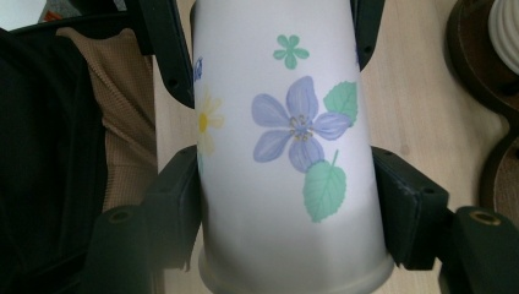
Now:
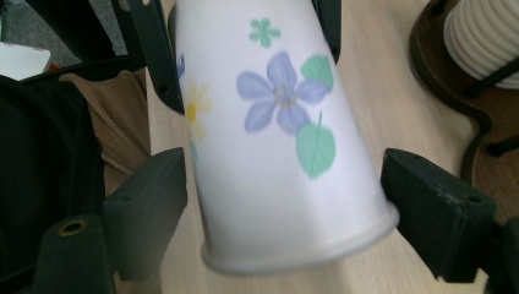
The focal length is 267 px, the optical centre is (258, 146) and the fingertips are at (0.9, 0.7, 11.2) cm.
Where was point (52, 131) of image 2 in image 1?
[50, 93]
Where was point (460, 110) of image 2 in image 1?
[492, 108]
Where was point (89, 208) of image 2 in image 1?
[91, 176]
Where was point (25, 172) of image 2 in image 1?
[23, 135]
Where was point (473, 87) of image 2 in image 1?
[512, 84]
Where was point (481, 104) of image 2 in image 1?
[517, 104]
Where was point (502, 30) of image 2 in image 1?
out of view
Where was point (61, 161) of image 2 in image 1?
[61, 125]
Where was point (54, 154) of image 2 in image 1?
[53, 118]
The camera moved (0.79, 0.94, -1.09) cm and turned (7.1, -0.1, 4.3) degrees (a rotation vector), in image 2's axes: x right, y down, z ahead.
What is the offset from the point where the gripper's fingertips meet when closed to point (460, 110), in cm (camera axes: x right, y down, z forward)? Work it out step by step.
Same point in image 1: (492, 108)
Lens distortion: small
Corrected for the turn = (492, 108) rotated by (-7.1, 0.1, -4.3) degrees = (487, 124)
Parallax in x = 487 − 460 = 27 px
Pixels from centre = 487 − 258 = 229 px
Depth = (focal length × move right − pixels from centre × move ahead) / parallax = (267 × 0.79 − 229 × (-1.09)) / 27 = (210.93 − (-249.61)) / 27 = 460.54 / 27 = 17.1 cm
Right of the camera ≈ 13.1 cm
Down from the camera ≈ -2.3 cm
Offset = (right, down, depth) − fingertips = (13.1, -2.3, 17.1) − (0.9, 0.7, 11.2) = (12.2, -3.0, 5.9) cm
Between the fingers? no
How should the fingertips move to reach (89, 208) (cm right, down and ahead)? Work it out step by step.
Same point in image 1: (91, 176)
Lens distortion: small
Corrected for the turn = (91, 176) rotated by (-7.1, 0.1, -4.3) degrees = (92, 223)
Parallax in y = 223 − 208 = 15 px
Pixels from centre = 223 − 146 = 77 px
Depth = (focal length × move down − pixels from centre × move ahead) / parallax = (267 × 0.94 − 77 × (-1.09)) / 15 = (250.98 − (-83.93)) / 15 = 334.91 / 15 = 22.3 cm
Right of the camera ≈ -14.3 cm
Down from the camera ≈ 5.3 cm
Offset = (right, down, depth) − fingertips = (-14.3, 5.3, 22.3) − (0.9, 0.7, 11.2) = (-15.2, 4.6, 11.1) cm
Between the fingers? no
